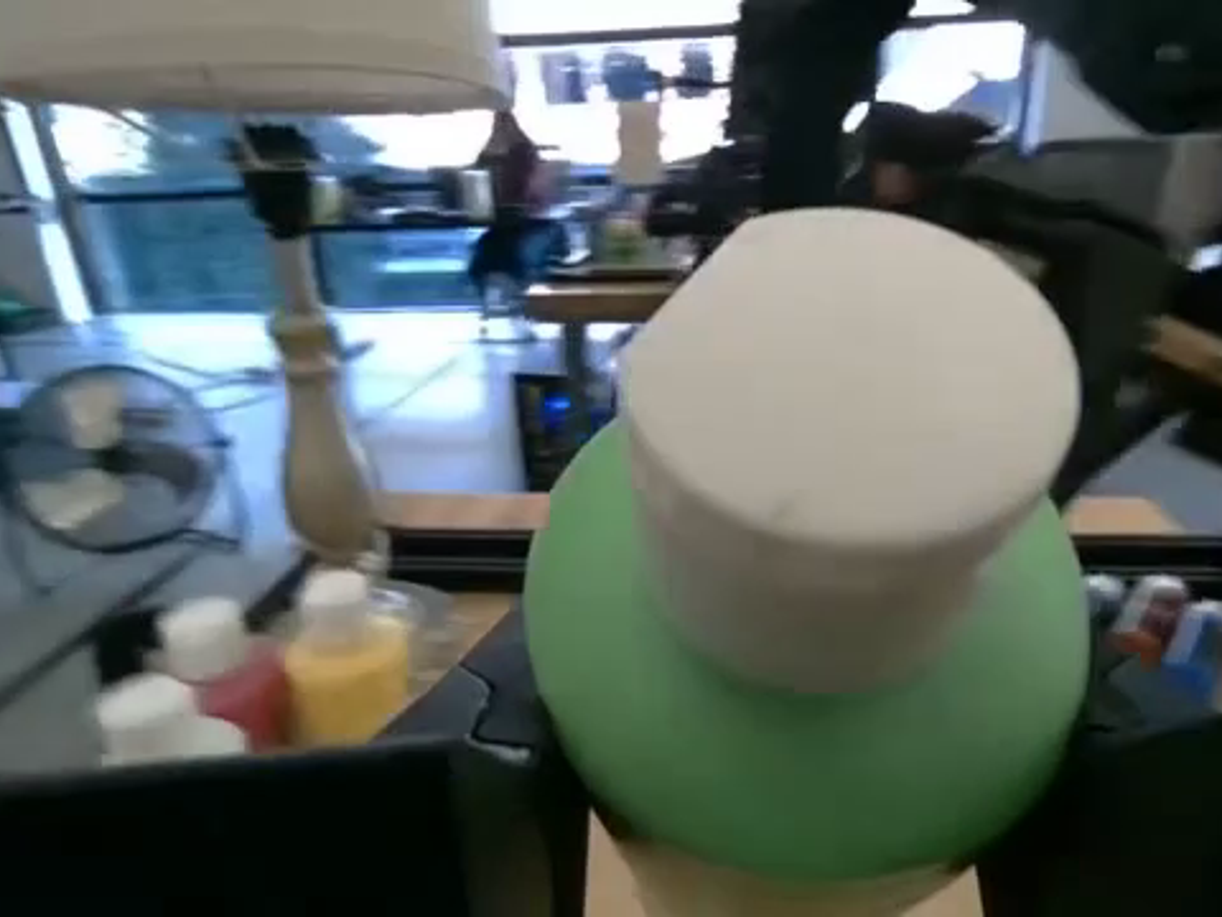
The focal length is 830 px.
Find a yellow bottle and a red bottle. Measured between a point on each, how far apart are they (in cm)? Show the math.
Yellow bottle: at (347, 650), depth ≈ 33.7 cm
Red bottle: at (227, 663), depth ≈ 32.3 cm
Offset across the image ≈ 4.2 cm
Depth offset = 33.7 - 32.3 = 1.4 cm
Straight-line distance = √(offset across the image² + depth offset²) = √(4.2² + 1.4²) = 4.4 cm
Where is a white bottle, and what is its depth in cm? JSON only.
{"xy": [154, 727], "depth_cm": 27.0}
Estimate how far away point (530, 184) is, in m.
3.854
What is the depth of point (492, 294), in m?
3.964
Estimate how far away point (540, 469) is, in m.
2.513
